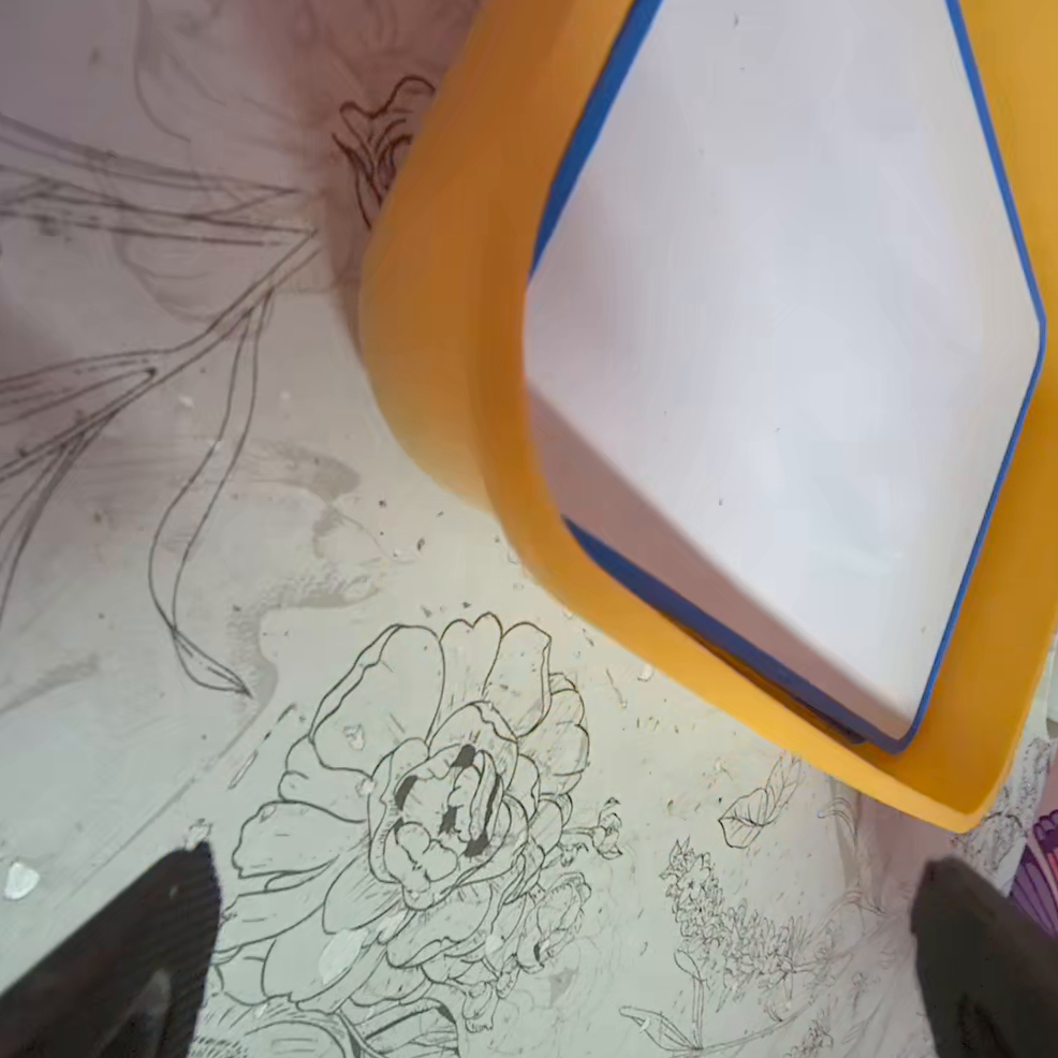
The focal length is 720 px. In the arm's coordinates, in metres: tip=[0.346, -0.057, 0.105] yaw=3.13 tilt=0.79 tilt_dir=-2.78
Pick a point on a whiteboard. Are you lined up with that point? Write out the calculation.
Whiteboard: at (776, 303)
Going straight down, the gripper lands at: (286, 665)
Error right in the image: about 0.130 m
Error up in the image: about 0.075 m
Image right, in the arm's axes = (cos(yaw), sin(yaw)) = (cos(3.13), sin(3.13)) = (-1.000, 0.012)
Image up, in the arm's axes = (-sin(yaw), cos(yaw)) = (-0.012, -1.000)
Move = error right * image right + error up * image up = 0.130 * (-1.000, 0.012) + 0.075 * (-0.012, -1.000) = (-0.131, -0.073) m
Goal = tip + move = (0.346, -0.057) + (-0.131, -0.073) = (0.215, -0.130) m
Length of the move = sqrt((-0.131)^2 + (-0.073)^2) = 0.150 m
Lined up (within 0.02 m)? 0.150 >= 0.02, so no
